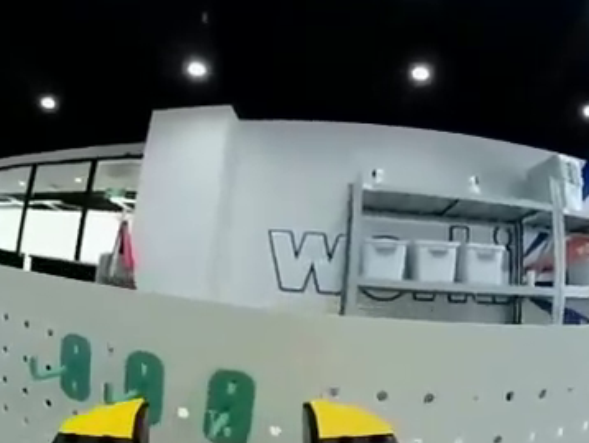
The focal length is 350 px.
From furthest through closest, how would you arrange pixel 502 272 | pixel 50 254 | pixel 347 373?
pixel 50 254 → pixel 502 272 → pixel 347 373

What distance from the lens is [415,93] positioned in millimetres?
2686

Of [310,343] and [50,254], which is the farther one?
[50,254]

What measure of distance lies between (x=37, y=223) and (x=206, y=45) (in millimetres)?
2948

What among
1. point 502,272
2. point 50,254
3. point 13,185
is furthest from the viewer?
point 13,185

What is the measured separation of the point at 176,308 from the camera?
173 mm

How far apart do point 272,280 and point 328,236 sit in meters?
0.535

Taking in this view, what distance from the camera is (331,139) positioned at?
2.792 m

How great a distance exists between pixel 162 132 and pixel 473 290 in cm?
255.8

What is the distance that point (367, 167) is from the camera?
2716 mm

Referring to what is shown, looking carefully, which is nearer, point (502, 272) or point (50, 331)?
point (50, 331)

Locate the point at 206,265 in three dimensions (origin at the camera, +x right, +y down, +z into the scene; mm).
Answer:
(-613, 312, 2370)

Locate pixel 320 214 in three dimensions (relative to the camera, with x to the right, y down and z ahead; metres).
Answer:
(0.196, -0.050, 2.658)

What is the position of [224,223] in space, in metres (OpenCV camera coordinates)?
(-0.530, 0.012, 2.612)

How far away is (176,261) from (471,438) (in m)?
2.444

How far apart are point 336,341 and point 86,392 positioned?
154 mm

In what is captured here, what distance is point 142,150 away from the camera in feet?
11.281

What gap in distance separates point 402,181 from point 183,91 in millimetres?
2092

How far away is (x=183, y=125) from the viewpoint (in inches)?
104.21

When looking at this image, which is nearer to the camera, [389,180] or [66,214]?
[389,180]

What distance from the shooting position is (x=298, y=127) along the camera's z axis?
2841 mm

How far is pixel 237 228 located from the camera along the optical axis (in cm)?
268.9

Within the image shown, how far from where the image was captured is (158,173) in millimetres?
2569
